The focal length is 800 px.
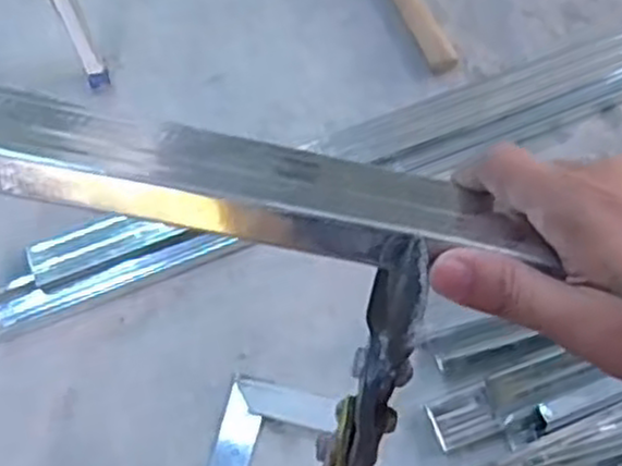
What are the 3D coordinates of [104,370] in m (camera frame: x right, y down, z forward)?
(-0.201, 0.134, 0.797)

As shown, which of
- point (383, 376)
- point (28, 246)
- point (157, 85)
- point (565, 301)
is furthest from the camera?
point (157, 85)

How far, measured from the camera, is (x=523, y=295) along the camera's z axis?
270mm

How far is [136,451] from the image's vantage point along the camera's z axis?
0.77m

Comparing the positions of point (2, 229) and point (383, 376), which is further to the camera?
point (2, 229)

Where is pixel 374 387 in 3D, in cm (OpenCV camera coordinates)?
(2.4, 5.7, 29.9)

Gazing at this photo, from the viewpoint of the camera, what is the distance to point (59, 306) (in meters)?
0.82

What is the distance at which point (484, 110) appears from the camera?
3.017ft

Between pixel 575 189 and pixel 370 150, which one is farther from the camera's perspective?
pixel 370 150

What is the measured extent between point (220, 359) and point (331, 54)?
377mm

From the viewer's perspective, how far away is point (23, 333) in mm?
805

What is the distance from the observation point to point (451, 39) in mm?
958

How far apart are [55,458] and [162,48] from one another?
1.532ft

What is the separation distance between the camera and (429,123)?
91.0 centimetres

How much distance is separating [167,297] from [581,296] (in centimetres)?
61.0

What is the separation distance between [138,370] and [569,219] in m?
0.60

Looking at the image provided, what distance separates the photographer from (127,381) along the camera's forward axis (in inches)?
31.30

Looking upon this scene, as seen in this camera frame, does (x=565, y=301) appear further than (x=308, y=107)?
No

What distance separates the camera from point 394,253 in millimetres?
292

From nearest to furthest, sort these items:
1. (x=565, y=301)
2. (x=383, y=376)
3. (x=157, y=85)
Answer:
1. (x=565, y=301)
2. (x=383, y=376)
3. (x=157, y=85)

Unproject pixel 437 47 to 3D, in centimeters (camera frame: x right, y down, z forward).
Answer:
(15.0, -22.0, 94.1)

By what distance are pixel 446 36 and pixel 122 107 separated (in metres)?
0.39

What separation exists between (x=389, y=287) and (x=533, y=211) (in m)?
0.06
